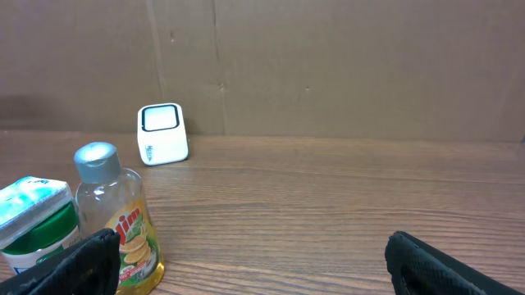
Query: What's the distance between the gripper's fingertips and the bottle at (110, 199)? No need to be exact.
Result: 18 cm
